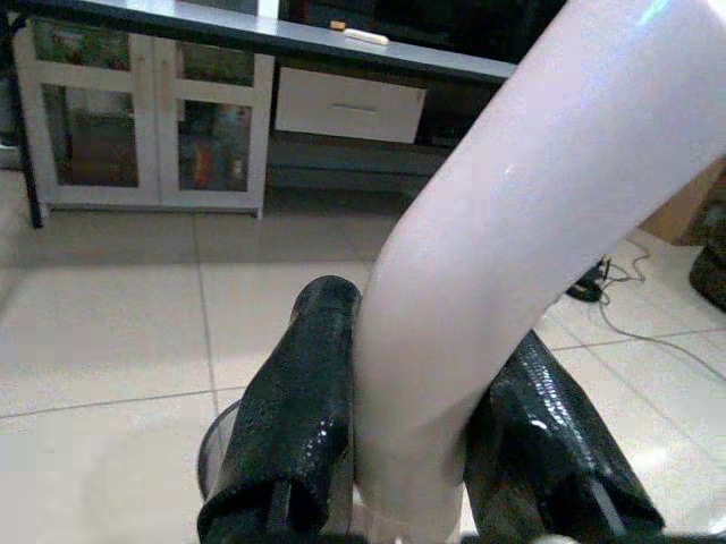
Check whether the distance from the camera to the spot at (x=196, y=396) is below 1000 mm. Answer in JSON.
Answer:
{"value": true}
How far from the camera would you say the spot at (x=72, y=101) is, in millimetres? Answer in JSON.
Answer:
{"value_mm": 1194}
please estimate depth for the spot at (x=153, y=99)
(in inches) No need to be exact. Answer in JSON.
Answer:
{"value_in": 49}
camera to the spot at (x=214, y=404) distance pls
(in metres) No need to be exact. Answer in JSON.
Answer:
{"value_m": 0.85}
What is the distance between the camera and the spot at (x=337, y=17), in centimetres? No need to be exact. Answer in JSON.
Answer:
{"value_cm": 134}
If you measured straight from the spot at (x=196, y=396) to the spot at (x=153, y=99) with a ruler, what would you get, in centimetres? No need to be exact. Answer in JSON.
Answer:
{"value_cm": 84}
